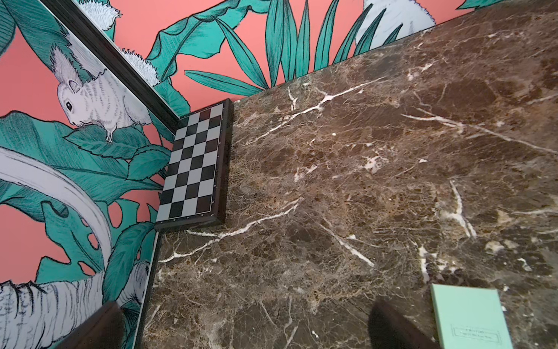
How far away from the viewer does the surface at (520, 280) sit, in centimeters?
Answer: 29.9
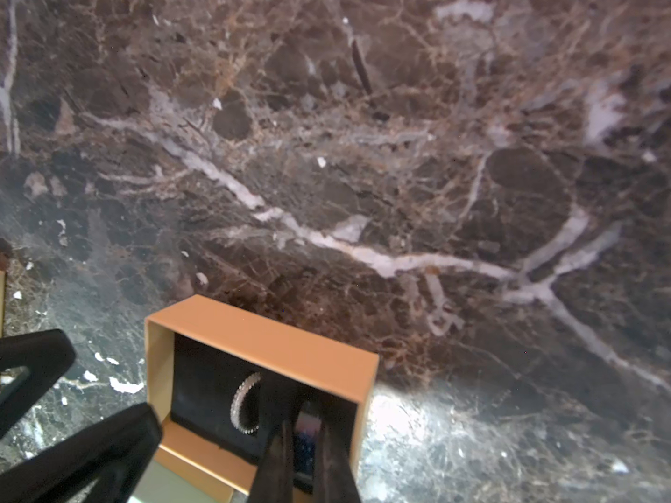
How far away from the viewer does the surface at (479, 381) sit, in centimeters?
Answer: 11.3
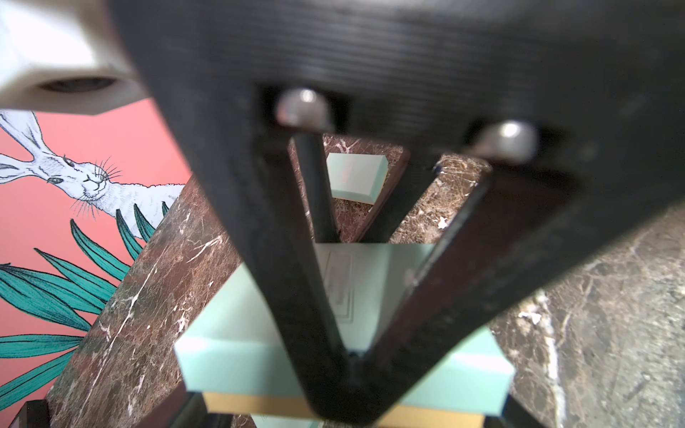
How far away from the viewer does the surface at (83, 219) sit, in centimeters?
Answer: 45.1
